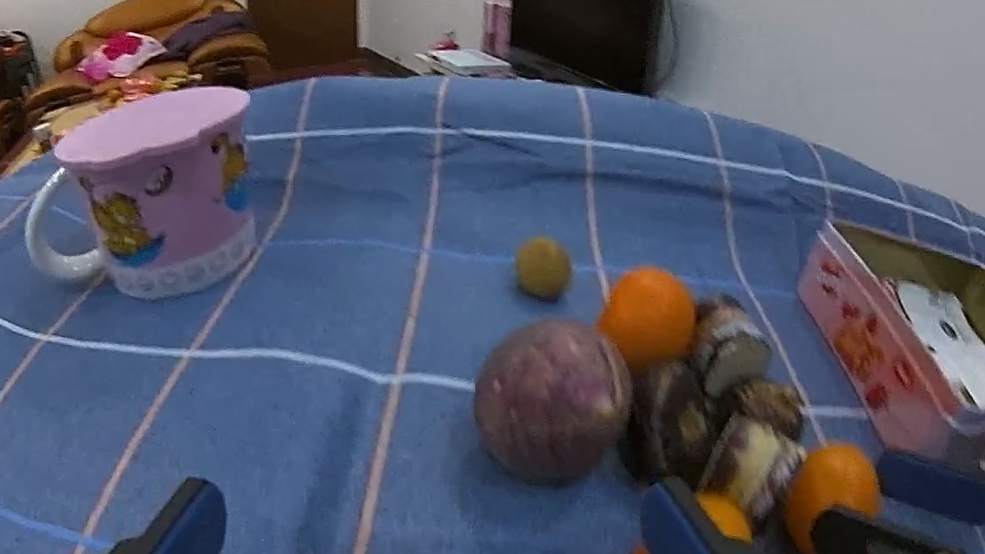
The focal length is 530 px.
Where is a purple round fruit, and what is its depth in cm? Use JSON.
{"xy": [555, 387], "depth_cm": 14.1}
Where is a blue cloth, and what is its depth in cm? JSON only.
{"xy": [12, 426], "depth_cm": 16.3}
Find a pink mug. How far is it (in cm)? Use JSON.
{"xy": [156, 165], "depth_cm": 19.3}
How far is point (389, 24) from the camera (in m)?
3.384
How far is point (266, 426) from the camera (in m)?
0.175
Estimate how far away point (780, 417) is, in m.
0.160
